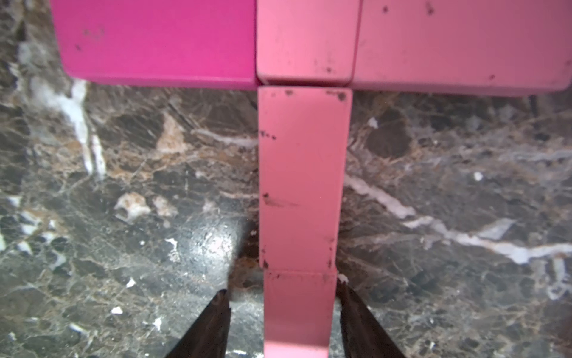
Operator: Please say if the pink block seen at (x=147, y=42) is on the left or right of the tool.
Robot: left
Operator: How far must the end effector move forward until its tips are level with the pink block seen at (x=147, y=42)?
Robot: 0.8 centimeters
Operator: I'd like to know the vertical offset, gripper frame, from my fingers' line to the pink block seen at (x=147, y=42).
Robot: up: 9.6 centimeters
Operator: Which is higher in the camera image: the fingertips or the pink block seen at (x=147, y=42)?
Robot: the pink block seen at (x=147, y=42)
